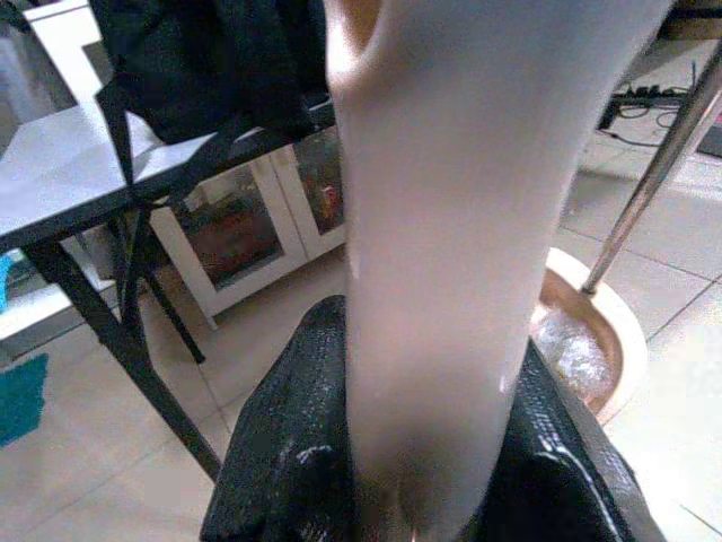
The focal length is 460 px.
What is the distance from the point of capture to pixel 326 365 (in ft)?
0.214

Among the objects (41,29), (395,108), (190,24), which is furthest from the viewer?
(41,29)

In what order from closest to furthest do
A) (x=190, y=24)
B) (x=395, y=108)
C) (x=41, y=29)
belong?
(x=395, y=108), (x=190, y=24), (x=41, y=29)

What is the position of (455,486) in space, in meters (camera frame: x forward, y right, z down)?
(0.059, 0.012, 0.028)

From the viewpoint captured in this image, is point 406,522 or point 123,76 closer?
point 406,522

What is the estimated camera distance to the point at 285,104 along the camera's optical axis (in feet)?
1.314

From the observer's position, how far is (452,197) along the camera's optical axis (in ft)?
0.198

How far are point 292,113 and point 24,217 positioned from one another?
26.6 cm

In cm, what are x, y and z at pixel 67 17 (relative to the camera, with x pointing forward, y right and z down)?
(92.2, -59.9, -51.0)

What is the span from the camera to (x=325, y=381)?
0.063 m

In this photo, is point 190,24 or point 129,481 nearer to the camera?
point 190,24

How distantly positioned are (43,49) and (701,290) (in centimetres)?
149.0

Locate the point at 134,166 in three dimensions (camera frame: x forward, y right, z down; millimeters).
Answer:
(456, -229, -104)

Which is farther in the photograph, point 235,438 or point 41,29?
point 41,29

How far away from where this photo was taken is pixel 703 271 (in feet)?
3.501

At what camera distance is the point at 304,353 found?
0.067 meters

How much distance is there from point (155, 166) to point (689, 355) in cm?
100.6

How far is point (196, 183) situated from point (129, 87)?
12.1 cm

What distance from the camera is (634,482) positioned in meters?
0.056

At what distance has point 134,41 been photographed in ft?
1.380

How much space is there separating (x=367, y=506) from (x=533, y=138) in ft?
0.175

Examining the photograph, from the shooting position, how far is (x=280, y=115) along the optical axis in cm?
41.0
